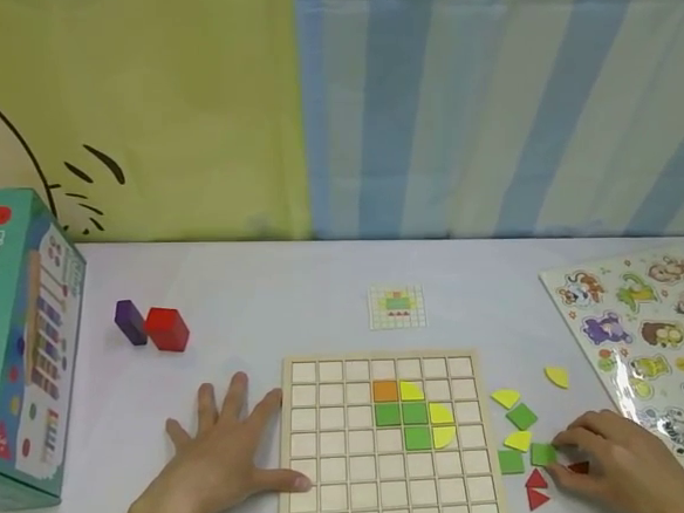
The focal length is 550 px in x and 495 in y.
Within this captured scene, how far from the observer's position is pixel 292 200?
2.236ft

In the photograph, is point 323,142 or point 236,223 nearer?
point 323,142

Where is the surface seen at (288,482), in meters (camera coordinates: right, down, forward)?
(-0.051, 0.237, 0.504)

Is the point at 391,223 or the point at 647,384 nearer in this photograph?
the point at 647,384

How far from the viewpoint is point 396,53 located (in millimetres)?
527

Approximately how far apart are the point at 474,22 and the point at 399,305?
337mm

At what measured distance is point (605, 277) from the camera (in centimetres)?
69.3

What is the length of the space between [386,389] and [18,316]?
1.159 feet

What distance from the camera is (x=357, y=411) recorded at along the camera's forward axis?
1.866 feet

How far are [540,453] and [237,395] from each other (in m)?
0.322

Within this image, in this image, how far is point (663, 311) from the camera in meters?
0.663

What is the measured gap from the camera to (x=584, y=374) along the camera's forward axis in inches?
23.62

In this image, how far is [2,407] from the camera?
1.453 feet

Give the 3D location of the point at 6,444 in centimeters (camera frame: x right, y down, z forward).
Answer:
(-26.1, 16.4, 43.9)

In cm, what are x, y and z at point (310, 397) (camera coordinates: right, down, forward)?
(-3.3, 16.8, 57.9)

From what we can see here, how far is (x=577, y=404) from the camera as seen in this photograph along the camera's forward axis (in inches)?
22.55

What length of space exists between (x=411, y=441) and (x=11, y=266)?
1.369 ft

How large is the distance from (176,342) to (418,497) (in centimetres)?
32.1

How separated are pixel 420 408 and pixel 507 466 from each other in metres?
0.111

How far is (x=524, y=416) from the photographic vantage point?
0.565 metres
